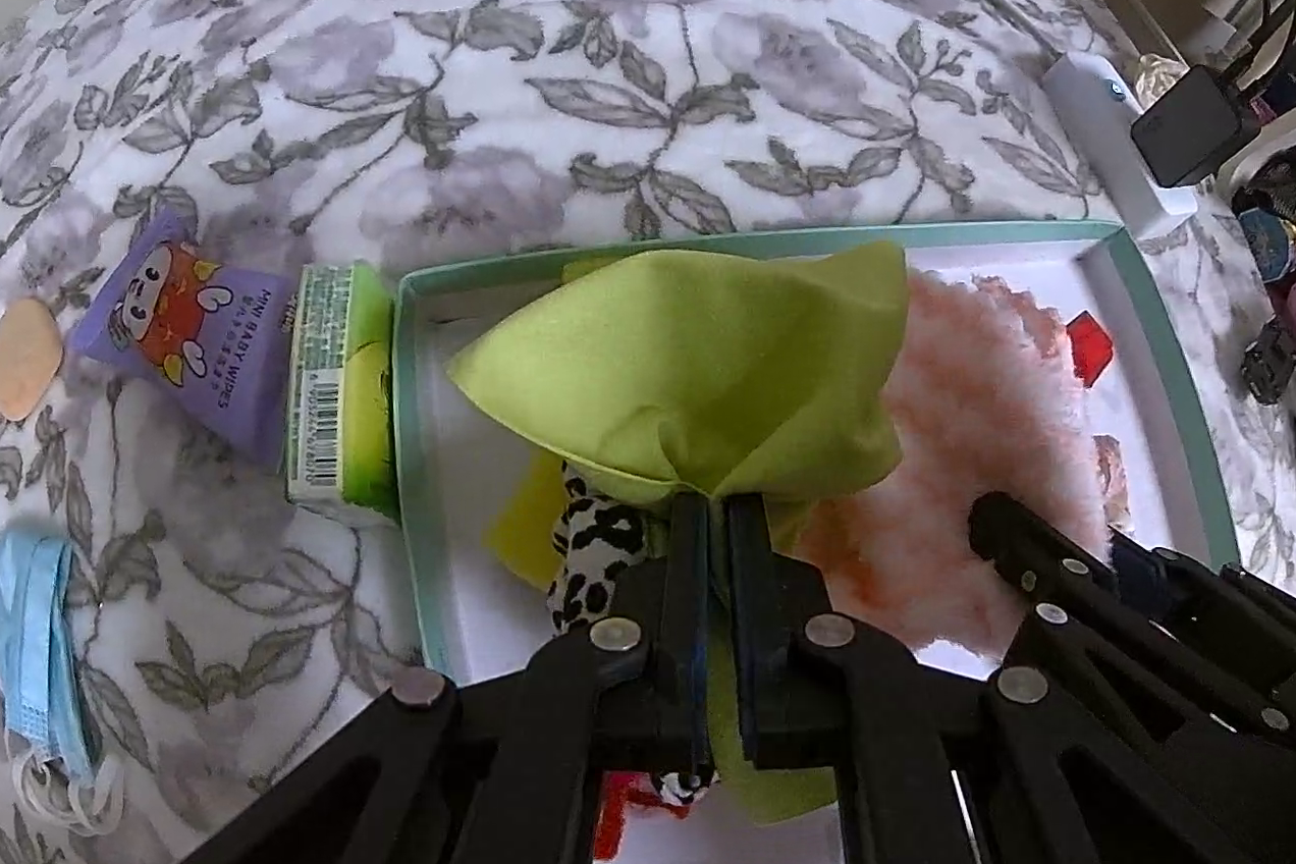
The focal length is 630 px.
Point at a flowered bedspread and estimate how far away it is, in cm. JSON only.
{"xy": [412, 85], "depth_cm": 22.5}
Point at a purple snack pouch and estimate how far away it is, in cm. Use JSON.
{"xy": [191, 324], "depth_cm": 14.9}
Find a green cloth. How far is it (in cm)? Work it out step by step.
Location: (671, 370)
Edges: (462, 392), (888, 376)
Size in the image = √((888 - 462)² + (392 - 376)²) = 426 px
True size ≈ 8.6 cm
Distance = focal length × true size / size in the image = 630 × 8.6 / 426 = 12.7 cm
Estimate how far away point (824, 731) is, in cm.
6.6
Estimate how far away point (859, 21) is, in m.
0.289
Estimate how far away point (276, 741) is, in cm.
13.0
